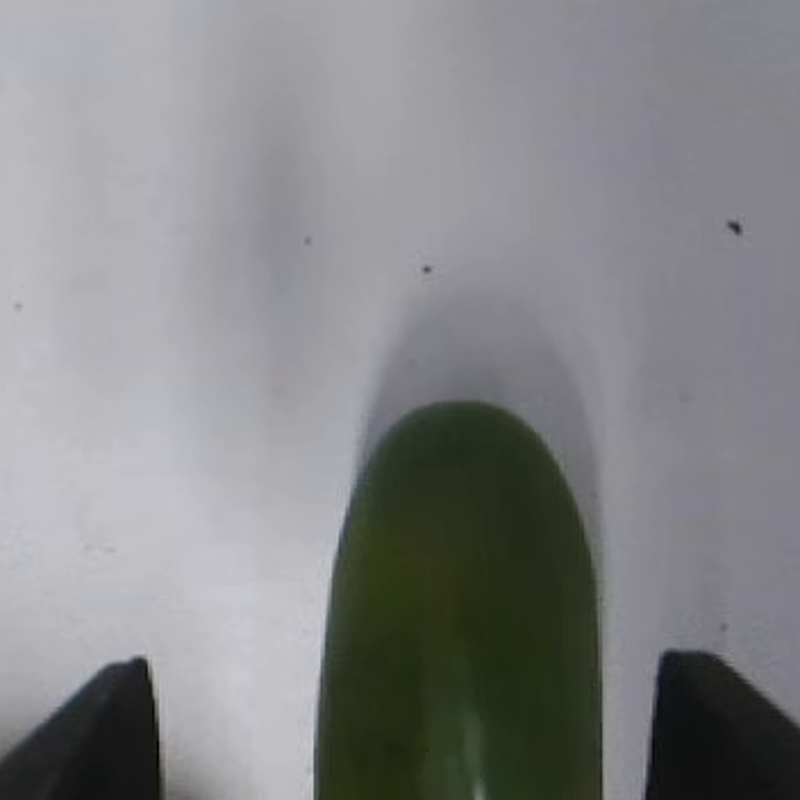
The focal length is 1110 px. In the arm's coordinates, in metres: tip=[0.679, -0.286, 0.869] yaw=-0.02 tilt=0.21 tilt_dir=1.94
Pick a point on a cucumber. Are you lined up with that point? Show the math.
Cucumber: pixel (453, 771)
Going straight down, the gripper lands at: (415, 635)
Offset right in the picture: about 0.005 m
Offset up in the picture: about -0.019 m
Picture right, in the arm's axes = (cos(yaw), sin(yaw)) = (cos(-0.02), sin(-0.02)) = (1.000, -0.020)
Picture up, in the arm's axes = (-sin(yaw), cos(yaw)) = (0.020, 1.000)
Move = offset right * picture right + offset up * picture up = 0.005 * (1.000, -0.020) + (-0.019) * (0.020, 1.000) = (0.005, -0.019) m
New position = tip + move = (0.679, -0.286) + (0.005, -0.019) = (0.684, -0.305) m
Distance to move = sqrt(0.005^2 + (-0.019)^2) = 0.01965 m
Lined up (within 0.02 m)? 0.01965 < 0.02, so yes
